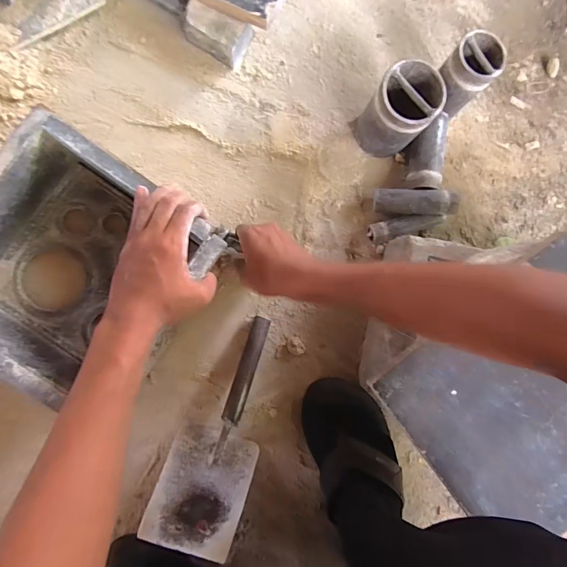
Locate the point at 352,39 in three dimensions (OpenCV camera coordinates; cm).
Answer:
(9.7, -34.5, 52.1)

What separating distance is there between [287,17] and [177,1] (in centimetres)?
14.7

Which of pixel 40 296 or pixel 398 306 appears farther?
pixel 40 296

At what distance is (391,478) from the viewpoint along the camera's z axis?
0.453m

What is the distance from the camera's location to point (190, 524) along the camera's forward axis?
43.3 cm

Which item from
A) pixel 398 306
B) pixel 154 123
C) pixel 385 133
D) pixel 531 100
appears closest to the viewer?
pixel 398 306

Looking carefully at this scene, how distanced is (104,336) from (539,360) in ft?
1.097

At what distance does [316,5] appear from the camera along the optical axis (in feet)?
1.685

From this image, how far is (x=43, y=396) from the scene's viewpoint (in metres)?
0.364

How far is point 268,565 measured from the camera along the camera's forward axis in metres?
0.498

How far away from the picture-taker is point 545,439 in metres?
0.359

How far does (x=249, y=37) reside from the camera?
1.666ft

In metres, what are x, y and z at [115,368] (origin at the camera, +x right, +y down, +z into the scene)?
(-0.139, 0.071, 0.307)

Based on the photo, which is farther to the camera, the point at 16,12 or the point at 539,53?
the point at 539,53

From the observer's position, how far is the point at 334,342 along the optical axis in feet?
1.675

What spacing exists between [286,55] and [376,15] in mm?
145

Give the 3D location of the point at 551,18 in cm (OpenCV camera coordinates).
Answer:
(40.7, -40.3, 56.0)

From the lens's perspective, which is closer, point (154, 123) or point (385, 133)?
point (385, 133)

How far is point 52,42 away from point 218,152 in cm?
25.0

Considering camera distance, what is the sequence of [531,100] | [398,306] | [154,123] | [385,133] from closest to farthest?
[398,306] < [385,133] < [154,123] < [531,100]

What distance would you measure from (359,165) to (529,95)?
28.7 cm

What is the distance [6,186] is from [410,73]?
1.526 ft

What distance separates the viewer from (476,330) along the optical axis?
0.874 ft
